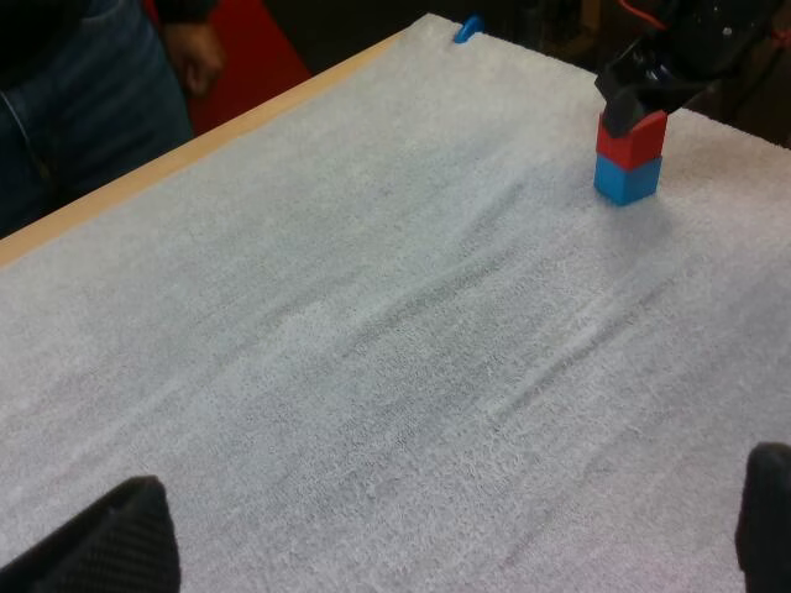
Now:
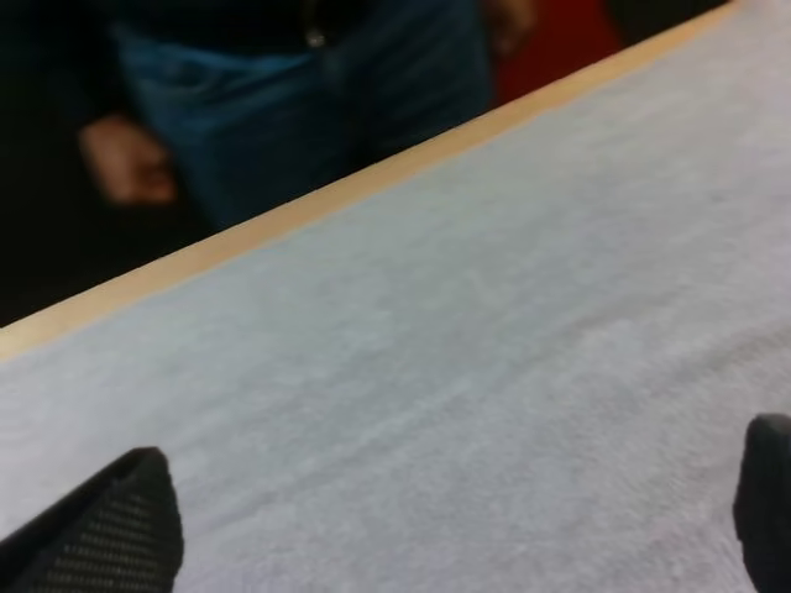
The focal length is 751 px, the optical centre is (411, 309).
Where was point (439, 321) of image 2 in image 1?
[146, 334]
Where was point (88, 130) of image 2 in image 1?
out of view
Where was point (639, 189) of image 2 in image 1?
[322, 193]
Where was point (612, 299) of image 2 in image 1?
[305, 286]
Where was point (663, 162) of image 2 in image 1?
[339, 168]
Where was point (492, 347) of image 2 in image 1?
[200, 347]
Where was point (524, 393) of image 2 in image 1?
[232, 380]
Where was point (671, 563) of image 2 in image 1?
[366, 487]
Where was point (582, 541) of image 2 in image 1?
[290, 489]
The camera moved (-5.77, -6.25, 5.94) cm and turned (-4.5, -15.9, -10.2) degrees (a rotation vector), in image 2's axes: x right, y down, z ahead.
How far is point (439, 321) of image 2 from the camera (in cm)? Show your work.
Match in image 1: (146, 334)
Lens distortion: small
Without the rotation = (146, 334) rotated by (4.5, 15.9, 10.2) degrees = (368, 248)
Parallax in y = 248 − 321 = -73 px
Pixels from centre = 248 − 309 = -61 px
Depth = (focal length × move down − pixels from centre × move ahead) ÷ parallax = (751 × (-6.25) − (-61) × 5.94) ÷ (-73) = (-4693.75 − (-362.34)) ÷ (-73) = -4331.41 ÷ (-73) = 59.3 cm
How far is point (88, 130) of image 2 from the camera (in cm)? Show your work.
Match in image 1: out of view, so can't triangulate
Depth by eye ≈ 73.0 cm
